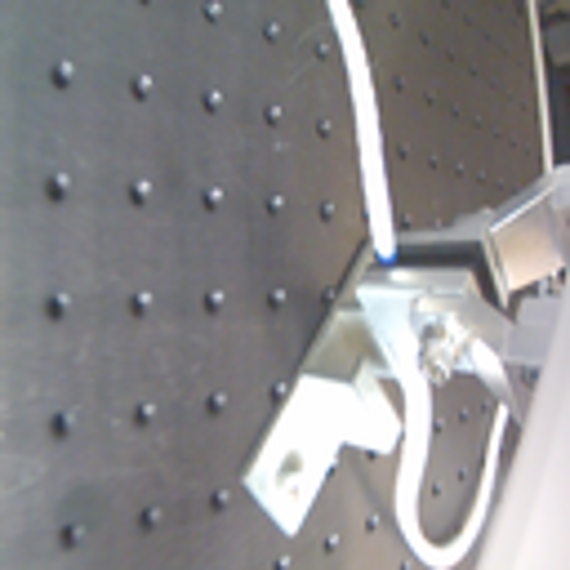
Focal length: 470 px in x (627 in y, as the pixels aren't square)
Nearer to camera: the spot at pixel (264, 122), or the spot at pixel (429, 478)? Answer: The spot at pixel (264, 122).
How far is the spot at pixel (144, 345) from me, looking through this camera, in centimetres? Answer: 13.6 cm.
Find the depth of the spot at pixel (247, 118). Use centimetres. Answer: 16.0 cm.
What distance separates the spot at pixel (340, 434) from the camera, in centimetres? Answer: 17.7 cm.
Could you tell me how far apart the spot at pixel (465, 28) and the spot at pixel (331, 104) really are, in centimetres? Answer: 13.0 cm.
